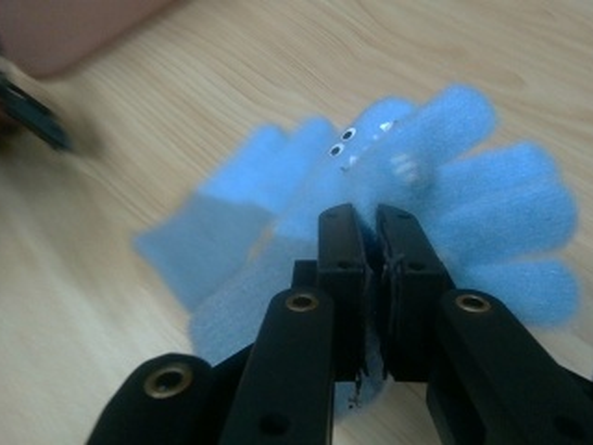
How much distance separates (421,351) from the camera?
0.075m

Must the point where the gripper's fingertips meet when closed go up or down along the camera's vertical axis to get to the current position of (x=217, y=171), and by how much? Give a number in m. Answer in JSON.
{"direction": "up", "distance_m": 0.035}

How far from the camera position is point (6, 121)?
0.956 feet

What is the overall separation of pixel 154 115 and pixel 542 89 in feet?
0.788

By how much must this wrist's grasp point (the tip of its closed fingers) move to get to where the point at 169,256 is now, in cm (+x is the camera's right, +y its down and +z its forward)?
(-8.2, 1.1, 10.2)

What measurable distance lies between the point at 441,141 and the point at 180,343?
0.495ft

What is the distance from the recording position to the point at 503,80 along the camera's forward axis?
0.233m

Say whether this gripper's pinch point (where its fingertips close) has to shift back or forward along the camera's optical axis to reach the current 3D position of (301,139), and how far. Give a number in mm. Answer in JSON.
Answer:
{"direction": "forward", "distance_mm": 122}

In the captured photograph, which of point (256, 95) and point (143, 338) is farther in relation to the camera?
point (256, 95)

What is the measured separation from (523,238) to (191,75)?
0.250 metres

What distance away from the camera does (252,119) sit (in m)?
0.253

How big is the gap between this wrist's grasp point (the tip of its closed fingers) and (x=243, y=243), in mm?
102

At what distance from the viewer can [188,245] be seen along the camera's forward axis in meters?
0.214

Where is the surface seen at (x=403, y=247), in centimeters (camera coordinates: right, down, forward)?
(2.2, 0.5, 8.1)

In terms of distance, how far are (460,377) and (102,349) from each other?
18.8 cm

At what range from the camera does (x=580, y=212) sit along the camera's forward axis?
0.187 m

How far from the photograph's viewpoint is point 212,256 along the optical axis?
8.12 inches

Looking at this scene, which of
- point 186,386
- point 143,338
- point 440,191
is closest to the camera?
point 186,386

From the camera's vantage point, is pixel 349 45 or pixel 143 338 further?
pixel 349 45

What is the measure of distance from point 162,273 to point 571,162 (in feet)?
0.724

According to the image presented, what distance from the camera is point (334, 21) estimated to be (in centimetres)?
28.4

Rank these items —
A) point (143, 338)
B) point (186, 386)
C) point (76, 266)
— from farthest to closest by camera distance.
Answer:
point (76, 266), point (143, 338), point (186, 386)

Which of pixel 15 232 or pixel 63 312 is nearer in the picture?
pixel 63 312

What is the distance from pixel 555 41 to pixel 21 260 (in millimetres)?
343

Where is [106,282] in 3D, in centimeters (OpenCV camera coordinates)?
(-9.9, 3.2, 21.7)

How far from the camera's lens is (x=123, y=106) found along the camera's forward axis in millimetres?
279

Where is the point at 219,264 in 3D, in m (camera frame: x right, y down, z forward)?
(-0.038, 0.021, 0.203)
